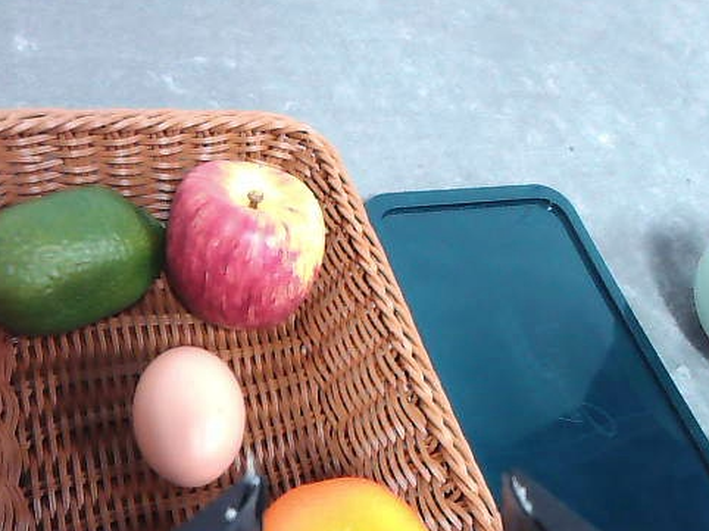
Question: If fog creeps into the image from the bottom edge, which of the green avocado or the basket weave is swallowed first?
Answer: The basket weave.

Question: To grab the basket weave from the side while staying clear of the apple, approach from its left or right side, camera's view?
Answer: Left.

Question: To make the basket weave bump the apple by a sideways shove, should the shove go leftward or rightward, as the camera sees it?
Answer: Rightward.

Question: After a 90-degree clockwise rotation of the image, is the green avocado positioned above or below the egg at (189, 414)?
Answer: Above.

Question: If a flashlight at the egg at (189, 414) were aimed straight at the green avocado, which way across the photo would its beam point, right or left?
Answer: Left.

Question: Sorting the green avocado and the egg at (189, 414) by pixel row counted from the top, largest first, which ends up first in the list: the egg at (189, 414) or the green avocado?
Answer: The egg.

